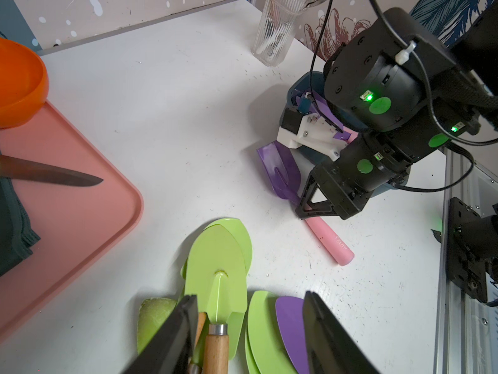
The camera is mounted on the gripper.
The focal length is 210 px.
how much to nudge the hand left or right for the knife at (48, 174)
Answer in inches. 9.2 in to the left, roughly.
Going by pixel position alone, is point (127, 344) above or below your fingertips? Point (127, 344) appears below the fingertips in the picture.
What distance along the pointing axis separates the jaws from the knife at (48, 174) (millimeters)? That'd be 157 mm.
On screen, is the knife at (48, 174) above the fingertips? Yes.
